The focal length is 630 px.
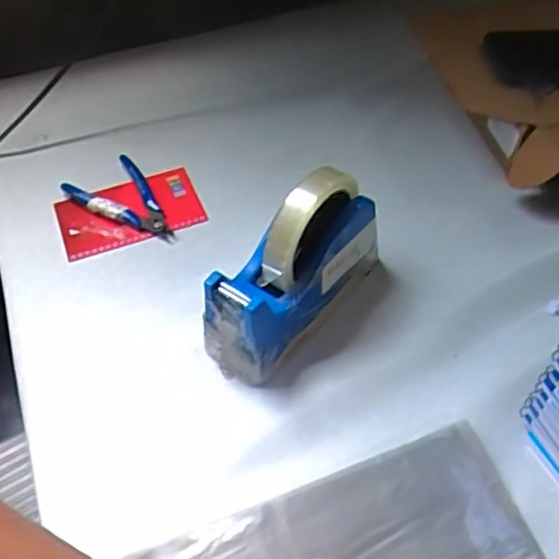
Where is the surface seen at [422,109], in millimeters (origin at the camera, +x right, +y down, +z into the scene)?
(155, -184, 676)

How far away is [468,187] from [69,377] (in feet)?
1.33

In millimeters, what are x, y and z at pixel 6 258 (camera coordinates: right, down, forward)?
(-248, -19, 574)

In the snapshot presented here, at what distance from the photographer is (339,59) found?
74.2 cm

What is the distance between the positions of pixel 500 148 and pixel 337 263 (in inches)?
9.46

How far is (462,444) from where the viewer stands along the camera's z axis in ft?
1.44

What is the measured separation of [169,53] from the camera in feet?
2.48

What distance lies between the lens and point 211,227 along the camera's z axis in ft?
1.91

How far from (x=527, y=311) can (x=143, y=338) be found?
12.42 inches

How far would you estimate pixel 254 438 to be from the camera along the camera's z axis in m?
0.45

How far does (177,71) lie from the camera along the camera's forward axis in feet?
2.34

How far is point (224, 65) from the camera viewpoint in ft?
2.35

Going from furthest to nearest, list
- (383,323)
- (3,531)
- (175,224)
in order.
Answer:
(175,224) > (383,323) > (3,531)

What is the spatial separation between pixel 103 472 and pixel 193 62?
0.48 metres

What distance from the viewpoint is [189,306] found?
529 millimetres

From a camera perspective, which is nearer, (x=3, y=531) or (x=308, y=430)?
(x=3, y=531)

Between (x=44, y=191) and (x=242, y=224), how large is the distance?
0.675 ft

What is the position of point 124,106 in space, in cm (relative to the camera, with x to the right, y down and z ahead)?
(-16.6, -18.5, 67.2)

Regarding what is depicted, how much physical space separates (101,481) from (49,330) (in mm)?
144

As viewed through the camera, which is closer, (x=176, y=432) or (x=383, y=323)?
(x=176, y=432)

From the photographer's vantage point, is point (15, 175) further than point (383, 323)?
Yes

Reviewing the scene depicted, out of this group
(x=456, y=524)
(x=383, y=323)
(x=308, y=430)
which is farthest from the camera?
(x=383, y=323)

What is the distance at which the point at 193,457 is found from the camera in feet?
1.47
